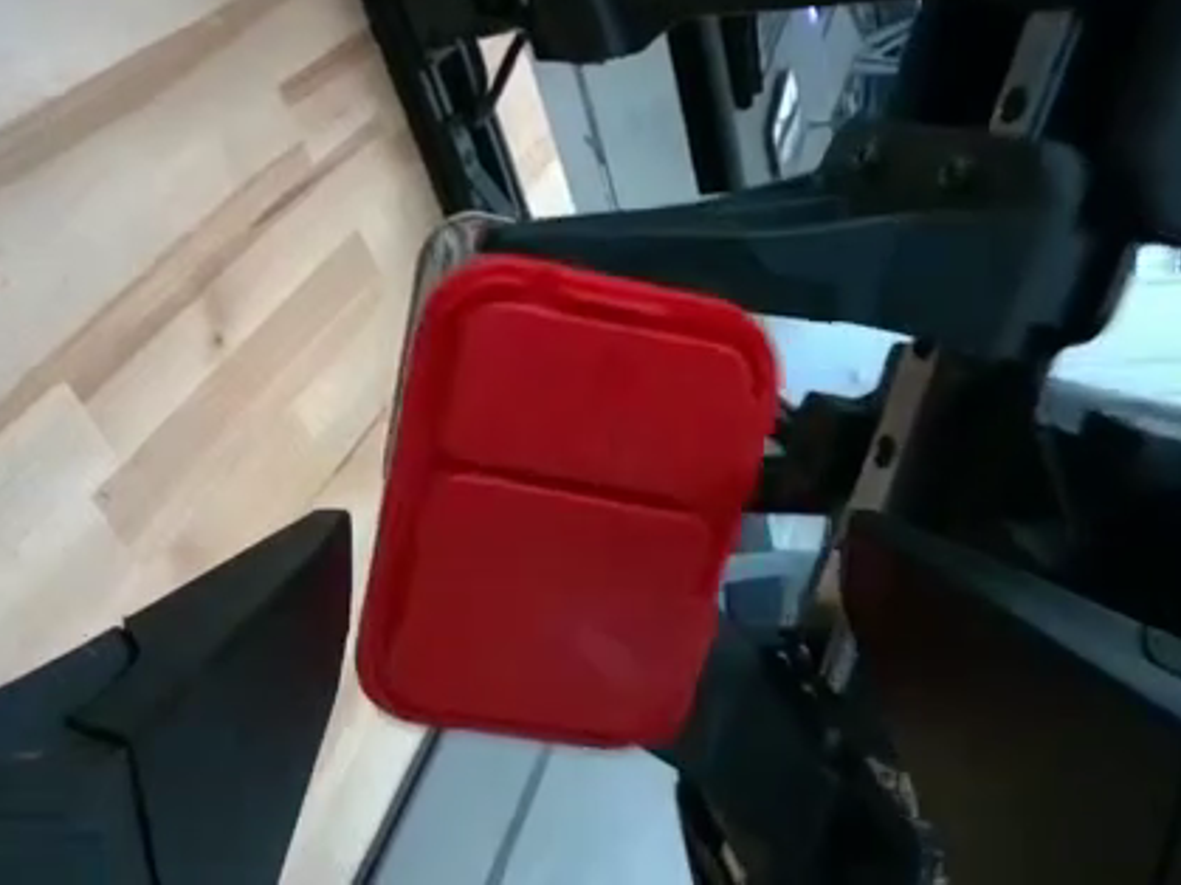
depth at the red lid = 11.3 centimetres.
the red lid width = 4.5 centimetres.
